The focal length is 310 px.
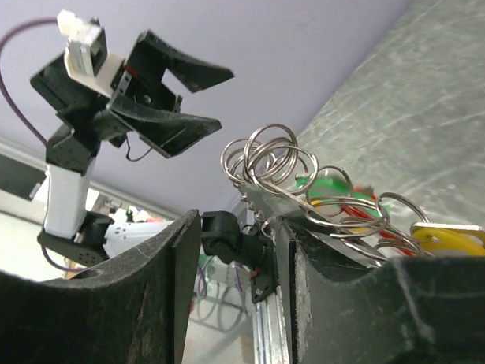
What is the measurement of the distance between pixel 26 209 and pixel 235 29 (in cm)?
365.0

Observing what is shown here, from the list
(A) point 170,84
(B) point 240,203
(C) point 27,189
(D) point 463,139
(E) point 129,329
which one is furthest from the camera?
(C) point 27,189

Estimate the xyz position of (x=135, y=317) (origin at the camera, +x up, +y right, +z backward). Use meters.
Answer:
(-0.031, -0.024, -0.071)

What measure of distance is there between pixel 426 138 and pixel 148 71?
1.283 ft

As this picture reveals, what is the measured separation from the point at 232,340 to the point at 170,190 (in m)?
0.467

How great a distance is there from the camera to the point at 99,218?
0.615 m

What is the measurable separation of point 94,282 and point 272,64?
71.8cm

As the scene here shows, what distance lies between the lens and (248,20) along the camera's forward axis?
0.656 metres

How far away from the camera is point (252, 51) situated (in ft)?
2.279

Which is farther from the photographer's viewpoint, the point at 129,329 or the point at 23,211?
the point at 23,211

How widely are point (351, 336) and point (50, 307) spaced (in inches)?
1.82

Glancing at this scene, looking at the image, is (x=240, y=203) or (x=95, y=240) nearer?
(x=95, y=240)

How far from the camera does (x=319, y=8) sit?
639 millimetres

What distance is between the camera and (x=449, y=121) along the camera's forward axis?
409mm

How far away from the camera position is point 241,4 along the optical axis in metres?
0.636

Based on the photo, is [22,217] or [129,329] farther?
[22,217]

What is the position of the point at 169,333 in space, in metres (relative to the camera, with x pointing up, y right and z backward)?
(-0.047, -0.023, -0.097)

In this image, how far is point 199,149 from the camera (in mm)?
854

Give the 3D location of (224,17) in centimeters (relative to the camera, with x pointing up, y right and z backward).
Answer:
(35.0, -3.9, -65.2)

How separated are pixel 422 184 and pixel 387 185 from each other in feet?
0.191

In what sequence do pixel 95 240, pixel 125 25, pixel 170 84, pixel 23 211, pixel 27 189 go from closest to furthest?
pixel 95 240 → pixel 125 25 → pixel 170 84 → pixel 27 189 → pixel 23 211

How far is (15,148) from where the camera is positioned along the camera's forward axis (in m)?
0.800

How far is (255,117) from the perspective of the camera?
796mm
